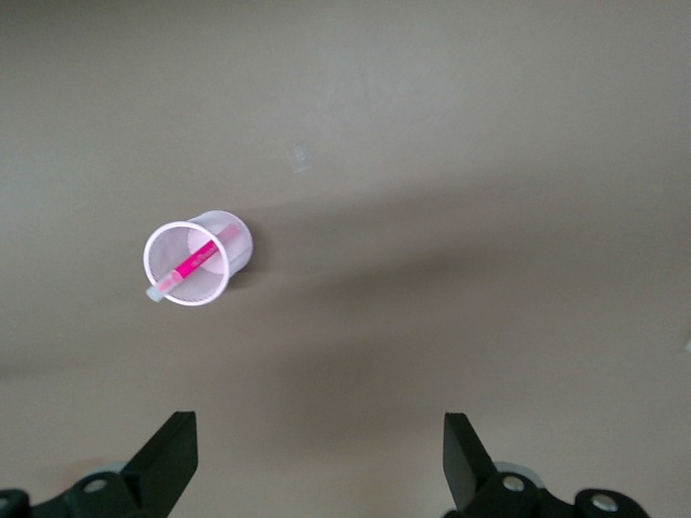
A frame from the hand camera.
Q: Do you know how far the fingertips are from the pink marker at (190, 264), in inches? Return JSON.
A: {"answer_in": 13.0}
